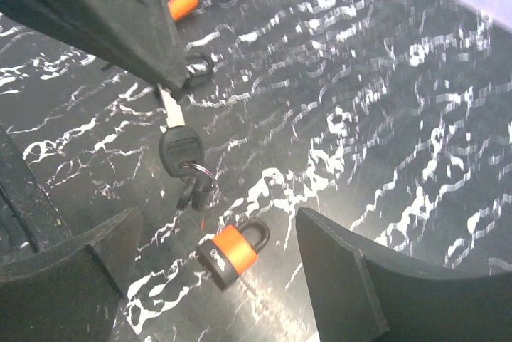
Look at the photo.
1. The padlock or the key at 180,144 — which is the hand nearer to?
The key.
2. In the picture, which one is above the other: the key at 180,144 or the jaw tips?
The key at 180,144.
